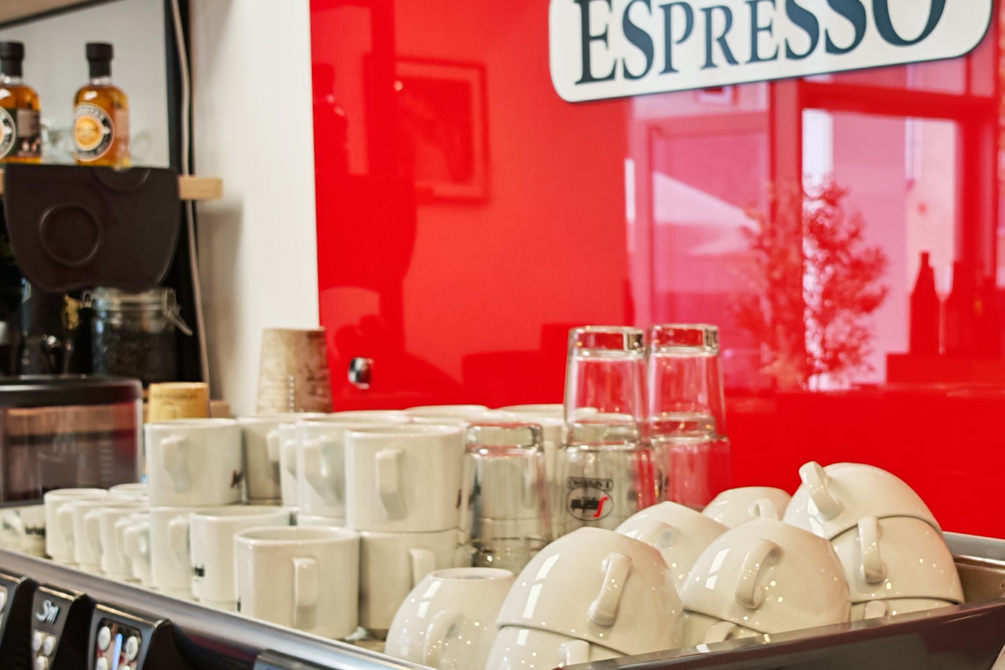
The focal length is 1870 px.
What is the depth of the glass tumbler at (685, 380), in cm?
144.8
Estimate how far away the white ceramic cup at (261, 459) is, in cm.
176.0
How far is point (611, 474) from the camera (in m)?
1.355
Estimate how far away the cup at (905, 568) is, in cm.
129.7
